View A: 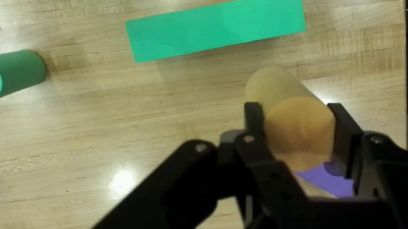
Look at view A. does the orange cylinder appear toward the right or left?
Right.
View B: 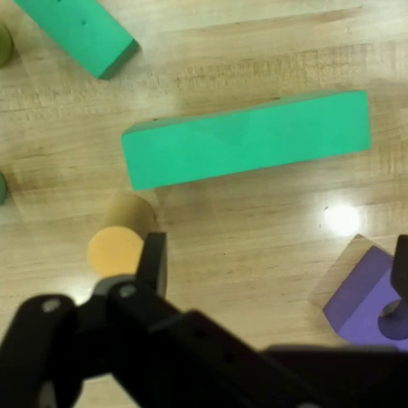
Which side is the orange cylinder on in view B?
Left.
